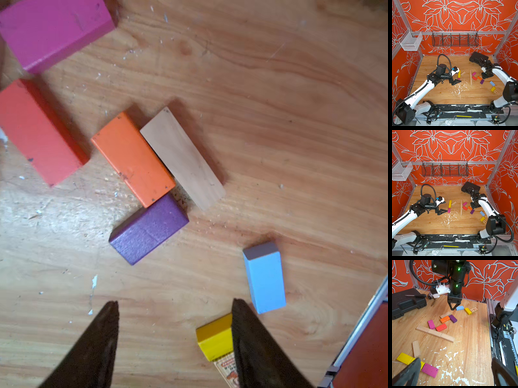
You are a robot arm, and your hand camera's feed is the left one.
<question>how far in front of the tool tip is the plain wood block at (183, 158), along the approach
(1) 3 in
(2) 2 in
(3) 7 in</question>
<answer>1</answer>
